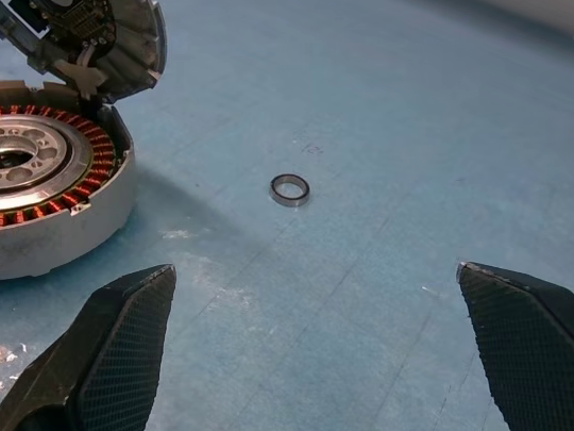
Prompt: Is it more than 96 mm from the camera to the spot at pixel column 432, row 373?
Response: yes

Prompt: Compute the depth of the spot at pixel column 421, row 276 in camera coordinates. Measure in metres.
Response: 0.195 m

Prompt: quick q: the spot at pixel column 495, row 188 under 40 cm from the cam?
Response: yes

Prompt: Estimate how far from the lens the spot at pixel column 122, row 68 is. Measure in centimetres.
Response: 16.4 cm

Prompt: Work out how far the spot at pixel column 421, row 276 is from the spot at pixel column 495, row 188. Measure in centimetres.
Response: 9.6 cm

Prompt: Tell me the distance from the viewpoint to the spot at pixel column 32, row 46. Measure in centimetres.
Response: 17.5 cm

